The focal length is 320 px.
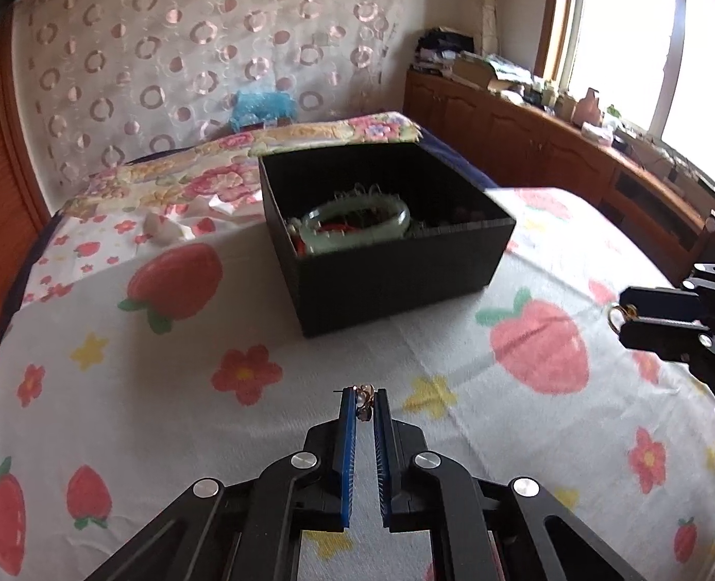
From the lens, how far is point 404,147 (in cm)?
23.6

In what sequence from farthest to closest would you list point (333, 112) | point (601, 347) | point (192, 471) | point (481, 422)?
point (333, 112) → point (601, 347) → point (481, 422) → point (192, 471)

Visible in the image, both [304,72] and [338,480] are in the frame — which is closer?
[338,480]

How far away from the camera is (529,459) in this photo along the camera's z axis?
0.12 metres

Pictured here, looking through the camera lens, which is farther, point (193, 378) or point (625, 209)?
point (625, 209)

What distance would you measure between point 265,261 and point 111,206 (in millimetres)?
923

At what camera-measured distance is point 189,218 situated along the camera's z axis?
69.5 centimetres

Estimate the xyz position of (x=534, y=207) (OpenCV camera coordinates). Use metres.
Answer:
(0.192, -0.095, 0.300)

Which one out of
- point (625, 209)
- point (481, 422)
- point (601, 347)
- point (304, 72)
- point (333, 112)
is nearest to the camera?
point (481, 422)

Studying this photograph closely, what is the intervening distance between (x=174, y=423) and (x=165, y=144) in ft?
6.44

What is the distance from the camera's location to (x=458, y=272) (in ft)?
0.57

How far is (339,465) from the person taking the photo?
0.246 feet

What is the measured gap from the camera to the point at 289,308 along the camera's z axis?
0.18 metres

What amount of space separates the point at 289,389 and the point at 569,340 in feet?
0.58

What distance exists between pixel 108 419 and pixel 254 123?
1806mm

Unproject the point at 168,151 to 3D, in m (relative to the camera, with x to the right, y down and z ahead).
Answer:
(-0.777, -0.595, 1.054)

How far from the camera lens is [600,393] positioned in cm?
14.6

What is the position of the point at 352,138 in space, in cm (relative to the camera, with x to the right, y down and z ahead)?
(-2.1, -59.3, 113.7)

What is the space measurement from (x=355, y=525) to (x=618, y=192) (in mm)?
1365

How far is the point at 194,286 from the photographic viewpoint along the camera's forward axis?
7.46 inches

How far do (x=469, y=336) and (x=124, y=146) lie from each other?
2.06 metres

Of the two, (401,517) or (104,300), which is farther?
(104,300)

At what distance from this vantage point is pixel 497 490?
0.211 ft
